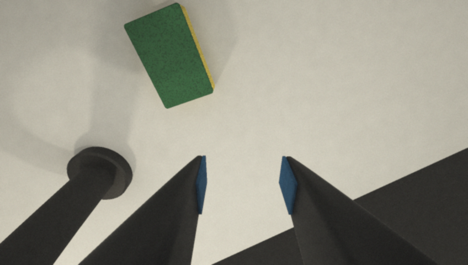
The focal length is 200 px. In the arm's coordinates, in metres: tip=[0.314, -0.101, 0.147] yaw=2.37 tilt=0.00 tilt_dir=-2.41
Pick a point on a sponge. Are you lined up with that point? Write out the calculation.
Sponge: pixel (171, 55)
Going straight down, the gripper lands at: (236, 83)
Gap right in the image ≈ -0.072 m
Gap up in the image ≈ 0.037 m
Image right, in the arm's axes = (cos(yaw), sin(yaw)) = (cos(2.37), sin(2.37)) = (-0.717, 0.697)
Image up, in the arm's axes = (-sin(yaw), cos(yaw)) = (-0.697, -0.717)
Move = gap right × image right + gap up × image up = -0.072 × (-0.717, 0.697) + 0.037 × (-0.697, -0.717) = (0.026, -0.077) m
Target = tip + move = (0.314, -0.101) + (0.026, -0.077) = (0.340, -0.178) m
Length of the move = √(0.026² + (-0.077)²) = 0.081 m
Lined up (within 0.02 m)? 0.081 ≥ 0.02, so no
